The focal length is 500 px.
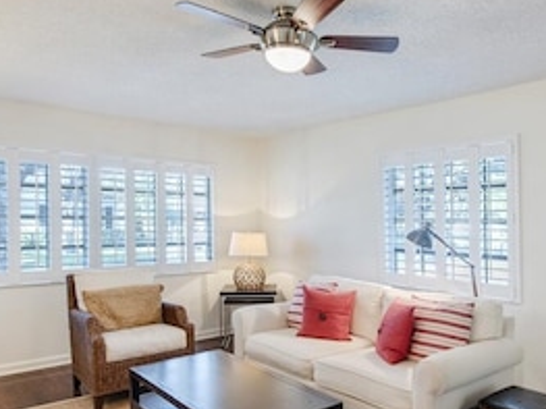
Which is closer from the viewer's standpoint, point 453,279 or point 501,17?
point 501,17

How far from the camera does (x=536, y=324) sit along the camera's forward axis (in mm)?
3461

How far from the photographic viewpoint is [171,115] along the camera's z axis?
4.97m

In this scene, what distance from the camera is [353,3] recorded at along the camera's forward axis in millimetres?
2360

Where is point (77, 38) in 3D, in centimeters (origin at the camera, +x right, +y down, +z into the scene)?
(-106, -92, 297)

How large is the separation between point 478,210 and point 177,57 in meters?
2.50

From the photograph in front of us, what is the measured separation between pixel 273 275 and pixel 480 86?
322 cm

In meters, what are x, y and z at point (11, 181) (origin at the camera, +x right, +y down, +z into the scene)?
(-2.23, -0.18, 4.63)

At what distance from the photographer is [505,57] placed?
304cm

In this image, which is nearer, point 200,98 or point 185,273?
point 200,98

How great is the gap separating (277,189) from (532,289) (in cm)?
318

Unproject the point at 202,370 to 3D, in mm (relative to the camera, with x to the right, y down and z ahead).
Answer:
(-407, 1020, 3072)

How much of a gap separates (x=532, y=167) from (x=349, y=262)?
200 centimetres

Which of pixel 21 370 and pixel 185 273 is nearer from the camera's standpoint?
pixel 21 370

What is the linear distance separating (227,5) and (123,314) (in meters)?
2.78

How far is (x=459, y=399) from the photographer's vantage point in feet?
8.74

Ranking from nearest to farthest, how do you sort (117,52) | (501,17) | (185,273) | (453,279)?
1. (501,17)
2. (117,52)
3. (453,279)
4. (185,273)

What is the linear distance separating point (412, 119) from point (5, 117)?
3.54 m

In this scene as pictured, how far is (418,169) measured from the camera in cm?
433

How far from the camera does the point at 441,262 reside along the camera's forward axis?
4.09 metres

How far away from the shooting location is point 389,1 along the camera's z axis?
2332 mm

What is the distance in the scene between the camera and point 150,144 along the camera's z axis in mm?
5360

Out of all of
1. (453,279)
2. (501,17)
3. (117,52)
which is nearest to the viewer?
(501,17)
